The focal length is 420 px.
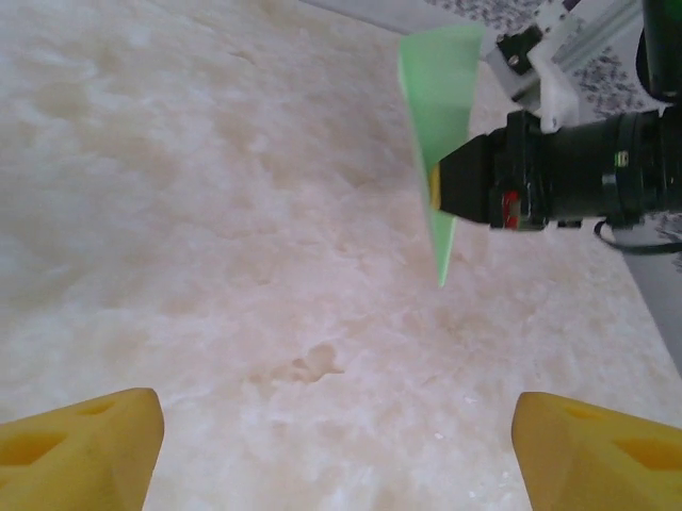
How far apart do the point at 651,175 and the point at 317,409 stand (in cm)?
25.7

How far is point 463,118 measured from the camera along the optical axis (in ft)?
1.032

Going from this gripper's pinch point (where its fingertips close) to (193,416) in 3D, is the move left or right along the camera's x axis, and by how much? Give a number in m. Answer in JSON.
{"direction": "left", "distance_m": 0.093}

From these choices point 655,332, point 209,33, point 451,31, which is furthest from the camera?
point 655,332

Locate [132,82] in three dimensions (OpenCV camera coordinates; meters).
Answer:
(-0.168, -0.148, 0.347)

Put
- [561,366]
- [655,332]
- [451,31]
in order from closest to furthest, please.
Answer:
1. [451,31]
2. [561,366]
3. [655,332]

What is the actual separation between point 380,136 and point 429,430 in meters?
0.314

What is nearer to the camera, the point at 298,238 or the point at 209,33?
the point at 298,238

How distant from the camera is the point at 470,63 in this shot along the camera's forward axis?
311mm

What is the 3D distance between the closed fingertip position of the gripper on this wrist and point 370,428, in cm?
26.0

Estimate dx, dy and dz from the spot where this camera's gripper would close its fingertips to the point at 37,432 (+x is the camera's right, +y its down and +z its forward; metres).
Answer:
(-0.052, -0.004, -0.022)

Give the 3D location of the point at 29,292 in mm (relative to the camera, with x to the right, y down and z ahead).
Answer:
(-187, 20, 254)

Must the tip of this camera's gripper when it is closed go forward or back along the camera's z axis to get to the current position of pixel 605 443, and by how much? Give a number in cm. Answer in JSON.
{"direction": "back", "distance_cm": 2.6}

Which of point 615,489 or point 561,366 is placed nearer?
point 615,489

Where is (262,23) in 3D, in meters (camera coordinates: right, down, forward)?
(-0.078, -0.257, 0.455)

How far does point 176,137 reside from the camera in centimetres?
34.7

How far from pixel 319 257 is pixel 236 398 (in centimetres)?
14.0

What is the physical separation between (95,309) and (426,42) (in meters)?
0.302

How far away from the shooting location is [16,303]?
0.248 m

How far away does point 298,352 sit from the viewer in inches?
12.88

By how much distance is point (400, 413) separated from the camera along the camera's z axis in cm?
35.0

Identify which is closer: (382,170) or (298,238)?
(298,238)

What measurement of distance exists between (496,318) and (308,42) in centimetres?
37.9

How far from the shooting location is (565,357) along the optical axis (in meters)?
0.492

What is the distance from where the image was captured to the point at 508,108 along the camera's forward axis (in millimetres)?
674

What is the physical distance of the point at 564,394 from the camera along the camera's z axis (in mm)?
465

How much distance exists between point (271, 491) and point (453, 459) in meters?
0.167
